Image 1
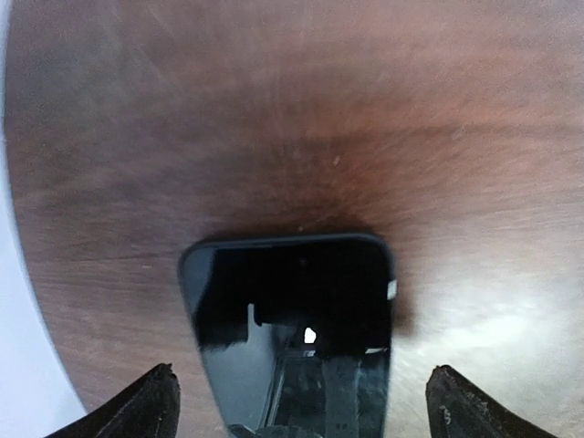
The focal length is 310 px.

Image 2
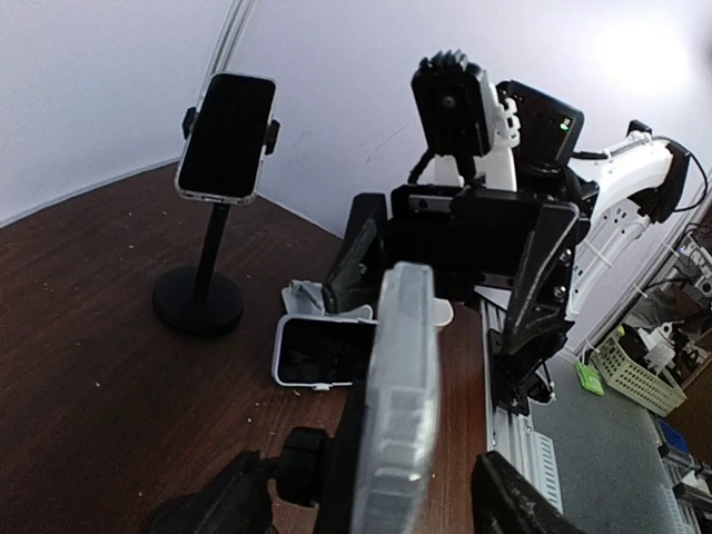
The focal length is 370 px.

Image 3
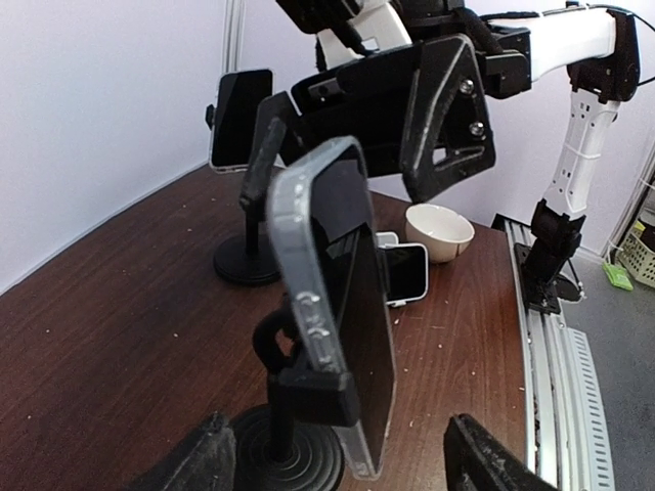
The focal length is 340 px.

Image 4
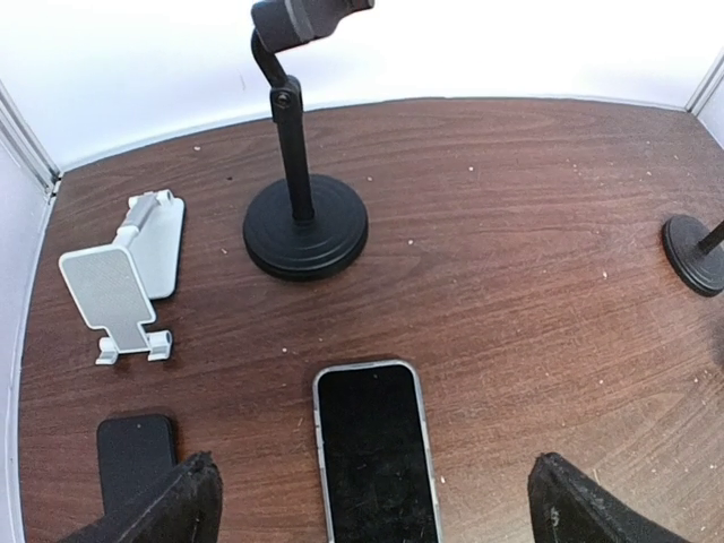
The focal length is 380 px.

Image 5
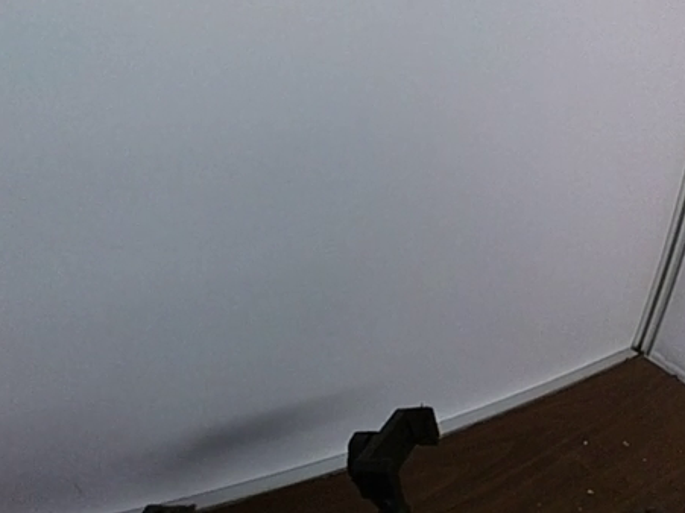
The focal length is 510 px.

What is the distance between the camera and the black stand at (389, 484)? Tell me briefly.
Roughly 267 mm from the viewpoint.

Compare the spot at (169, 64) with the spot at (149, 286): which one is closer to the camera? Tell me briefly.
The spot at (169, 64) is in front.

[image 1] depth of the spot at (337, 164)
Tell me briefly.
About 97 mm.

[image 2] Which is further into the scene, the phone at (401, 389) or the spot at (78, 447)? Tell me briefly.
The spot at (78, 447) is deeper.

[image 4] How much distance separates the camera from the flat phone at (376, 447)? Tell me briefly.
I'd say 243 mm.

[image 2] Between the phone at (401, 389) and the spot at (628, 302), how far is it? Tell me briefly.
Looks like 843 mm.

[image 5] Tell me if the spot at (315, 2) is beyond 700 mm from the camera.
No.

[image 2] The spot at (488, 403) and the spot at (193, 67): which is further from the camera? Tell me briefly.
The spot at (193, 67) is more distant.

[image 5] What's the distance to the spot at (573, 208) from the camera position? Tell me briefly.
Estimated at 587 mm.

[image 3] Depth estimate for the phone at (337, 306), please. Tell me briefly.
I'd estimate 100 mm.

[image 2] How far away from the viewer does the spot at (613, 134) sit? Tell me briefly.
I'd say 563 mm.

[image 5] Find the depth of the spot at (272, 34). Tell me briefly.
Roughly 369 mm.

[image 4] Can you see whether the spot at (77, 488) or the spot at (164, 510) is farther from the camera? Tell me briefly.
That would be the spot at (77, 488).

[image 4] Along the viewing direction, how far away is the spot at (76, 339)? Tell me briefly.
273 mm, roughly.

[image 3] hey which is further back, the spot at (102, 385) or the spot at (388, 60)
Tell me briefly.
The spot at (102, 385) is farther.

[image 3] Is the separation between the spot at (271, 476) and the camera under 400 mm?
Yes.

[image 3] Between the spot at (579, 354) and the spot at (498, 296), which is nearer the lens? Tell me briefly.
The spot at (579, 354) sits closer.

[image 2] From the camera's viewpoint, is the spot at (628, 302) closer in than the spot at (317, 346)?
No.

